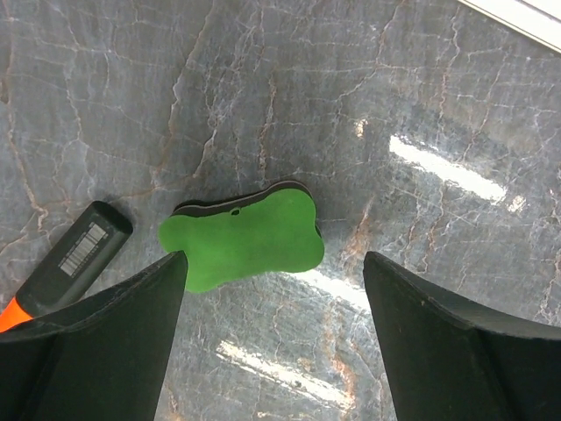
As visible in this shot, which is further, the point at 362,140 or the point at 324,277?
the point at 324,277

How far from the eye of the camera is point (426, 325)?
88 millimetres

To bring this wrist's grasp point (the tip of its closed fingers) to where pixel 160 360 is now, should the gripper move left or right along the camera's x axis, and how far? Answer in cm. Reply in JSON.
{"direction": "left", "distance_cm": 3.9}

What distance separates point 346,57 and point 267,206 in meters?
0.070

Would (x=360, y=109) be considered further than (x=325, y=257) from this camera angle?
No

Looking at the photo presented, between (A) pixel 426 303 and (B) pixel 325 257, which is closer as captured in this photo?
(A) pixel 426 303

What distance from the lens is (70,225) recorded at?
179mm

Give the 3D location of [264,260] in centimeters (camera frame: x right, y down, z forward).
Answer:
(-0.7, 2.2, 15.4)

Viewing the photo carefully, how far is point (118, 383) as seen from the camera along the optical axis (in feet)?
0.283

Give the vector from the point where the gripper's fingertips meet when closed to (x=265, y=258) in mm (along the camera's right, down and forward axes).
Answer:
(-4, 0, 4)

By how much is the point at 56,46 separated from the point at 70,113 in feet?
0.095

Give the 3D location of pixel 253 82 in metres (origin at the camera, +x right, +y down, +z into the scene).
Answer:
(-0.011, -0.056, 0.149)

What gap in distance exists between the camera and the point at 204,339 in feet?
0.637

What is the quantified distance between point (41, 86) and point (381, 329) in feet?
0.598

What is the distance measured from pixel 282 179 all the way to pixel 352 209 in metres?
0.036

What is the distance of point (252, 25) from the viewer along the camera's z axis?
0.465 ft

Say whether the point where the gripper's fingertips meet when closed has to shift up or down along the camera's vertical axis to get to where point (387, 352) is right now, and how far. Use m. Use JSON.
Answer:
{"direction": "down", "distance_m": 0.028}

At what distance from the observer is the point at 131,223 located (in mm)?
175

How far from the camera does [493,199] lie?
0.506 ft

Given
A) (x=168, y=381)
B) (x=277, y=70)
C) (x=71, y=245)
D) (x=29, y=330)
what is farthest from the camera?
(x=168, y=381)

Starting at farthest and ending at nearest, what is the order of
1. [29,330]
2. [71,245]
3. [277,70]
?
[71,245] > [277,70] > [29,330]

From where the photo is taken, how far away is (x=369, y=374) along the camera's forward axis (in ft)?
0.627

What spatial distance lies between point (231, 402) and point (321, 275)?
10.3cm

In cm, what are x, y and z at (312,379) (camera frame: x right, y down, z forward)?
(1.9, 9.6, 19.6)

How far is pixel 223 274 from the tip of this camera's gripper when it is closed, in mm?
27

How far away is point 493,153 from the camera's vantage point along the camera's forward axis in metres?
0.148

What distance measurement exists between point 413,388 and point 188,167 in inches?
5.00
